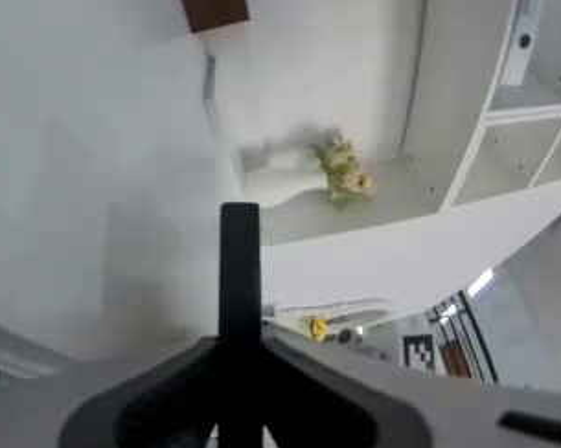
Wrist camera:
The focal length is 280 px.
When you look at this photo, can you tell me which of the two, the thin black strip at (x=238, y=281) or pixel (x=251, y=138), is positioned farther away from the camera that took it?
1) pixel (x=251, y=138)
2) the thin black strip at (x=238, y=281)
1)
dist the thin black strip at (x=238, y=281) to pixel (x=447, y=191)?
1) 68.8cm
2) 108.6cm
1)
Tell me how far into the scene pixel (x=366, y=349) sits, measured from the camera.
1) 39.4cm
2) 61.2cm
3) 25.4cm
3)
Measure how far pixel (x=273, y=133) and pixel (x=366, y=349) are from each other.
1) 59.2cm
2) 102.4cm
1)
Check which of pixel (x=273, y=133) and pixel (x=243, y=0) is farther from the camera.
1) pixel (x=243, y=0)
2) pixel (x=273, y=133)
2)
